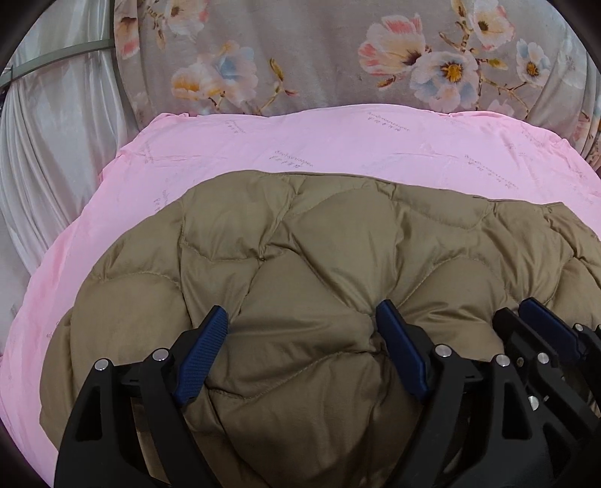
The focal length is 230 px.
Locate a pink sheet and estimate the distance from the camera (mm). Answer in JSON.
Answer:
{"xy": [338, 150], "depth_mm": 367}

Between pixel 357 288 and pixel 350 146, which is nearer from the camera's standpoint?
pixel 357 288

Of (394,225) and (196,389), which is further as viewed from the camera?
(394,225)

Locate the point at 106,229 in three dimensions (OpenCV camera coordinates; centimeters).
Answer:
(-33.8, -2.5, 29.5)

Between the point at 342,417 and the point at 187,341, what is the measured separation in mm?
67

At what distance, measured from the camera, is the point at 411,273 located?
0.370ft

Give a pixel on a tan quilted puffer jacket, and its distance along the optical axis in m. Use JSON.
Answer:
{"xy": [319, 263], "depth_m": 0.120}

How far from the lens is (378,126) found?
0.41 meters

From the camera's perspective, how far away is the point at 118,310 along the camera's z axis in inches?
3.66

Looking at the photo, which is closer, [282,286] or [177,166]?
[282,286]

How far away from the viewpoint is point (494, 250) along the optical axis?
11.5 cm

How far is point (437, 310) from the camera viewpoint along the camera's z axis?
94mm

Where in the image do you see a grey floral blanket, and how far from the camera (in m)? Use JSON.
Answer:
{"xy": [338, 56], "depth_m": 0.418}

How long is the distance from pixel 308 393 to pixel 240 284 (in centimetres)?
6.6

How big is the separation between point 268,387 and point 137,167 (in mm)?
517

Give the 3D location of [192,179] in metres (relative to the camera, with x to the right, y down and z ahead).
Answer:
(-0.184, -0.108, 0.350)

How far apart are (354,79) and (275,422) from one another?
644mm

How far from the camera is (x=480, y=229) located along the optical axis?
5.07 inches

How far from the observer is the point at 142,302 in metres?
0.10

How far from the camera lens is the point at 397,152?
13.39 inches
